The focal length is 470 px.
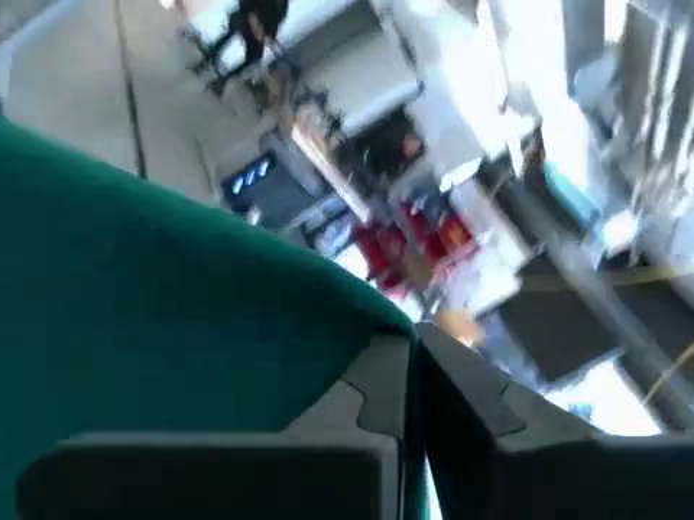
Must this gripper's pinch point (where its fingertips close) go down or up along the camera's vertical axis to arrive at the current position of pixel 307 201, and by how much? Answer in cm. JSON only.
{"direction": "up", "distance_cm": 35.5}

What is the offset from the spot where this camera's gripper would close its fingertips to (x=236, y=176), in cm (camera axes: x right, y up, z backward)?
(-64.3, 49.4, -260.6)

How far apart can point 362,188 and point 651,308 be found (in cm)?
240.0

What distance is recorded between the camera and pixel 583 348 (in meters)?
3.100

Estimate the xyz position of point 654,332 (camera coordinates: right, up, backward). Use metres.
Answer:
(2.256, -0.536, -3.285)

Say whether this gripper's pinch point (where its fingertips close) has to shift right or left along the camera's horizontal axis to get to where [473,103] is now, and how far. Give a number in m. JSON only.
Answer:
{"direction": "right", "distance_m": 0.892}

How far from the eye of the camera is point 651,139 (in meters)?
3.141

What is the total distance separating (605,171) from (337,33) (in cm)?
226.8

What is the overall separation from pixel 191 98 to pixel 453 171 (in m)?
1.880

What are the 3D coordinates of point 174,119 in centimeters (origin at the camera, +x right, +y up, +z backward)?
(-114.2, 93.6, -317.7)

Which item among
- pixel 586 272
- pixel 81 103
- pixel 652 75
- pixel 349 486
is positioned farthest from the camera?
pixel 586 272

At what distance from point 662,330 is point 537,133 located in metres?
1.735

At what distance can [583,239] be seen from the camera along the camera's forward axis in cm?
355.5

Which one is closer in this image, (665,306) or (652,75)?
(652,75)

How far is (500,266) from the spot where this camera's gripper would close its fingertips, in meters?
3.216

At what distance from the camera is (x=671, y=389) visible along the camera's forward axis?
3.093m

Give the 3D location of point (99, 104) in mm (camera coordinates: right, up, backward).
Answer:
(-1313, 825, -2556)

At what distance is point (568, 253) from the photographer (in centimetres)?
340.4

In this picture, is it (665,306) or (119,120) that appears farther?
(665,306)

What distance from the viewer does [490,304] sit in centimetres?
307.0

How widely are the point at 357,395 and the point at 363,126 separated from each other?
3.097m

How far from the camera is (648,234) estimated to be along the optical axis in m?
3.542

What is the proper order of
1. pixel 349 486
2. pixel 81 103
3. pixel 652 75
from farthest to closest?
pixel 652 75
pixel 81 103
pixel 349 486

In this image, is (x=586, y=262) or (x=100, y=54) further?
(x=586, y=262)

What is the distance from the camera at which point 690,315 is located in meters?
3.331

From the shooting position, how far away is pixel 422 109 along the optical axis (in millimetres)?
3182

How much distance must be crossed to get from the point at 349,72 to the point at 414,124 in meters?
0.558
